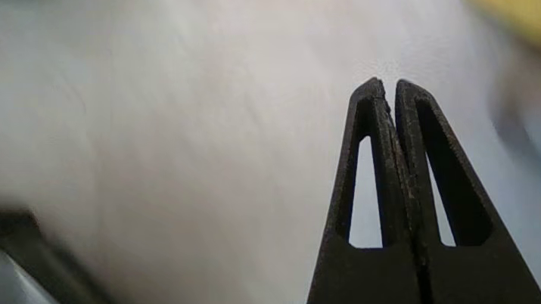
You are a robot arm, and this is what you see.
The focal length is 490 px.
The distance from the camera to the surface at (x=15, y=244) comes out to 44 centimetres.
The distance from the camera to the surface at (x=256, y=100) comes out to 65 centimetres.
The distance from the camera to the surface at (x=278, y=164) comes out to 65 centimetres.
The distance from the camera to the surface at (x=64, y=98) comes out to 66 centimetres.
The distance from the camera to the surface at (x=260, y=21) comes out to 65 centimetres.
The distance from the camera to the surface at (x=5, y=83) comes out to 66 centimetres.
In camera coordinates, the surface at (x=112, y=94) has a depth of 66 centimetres.
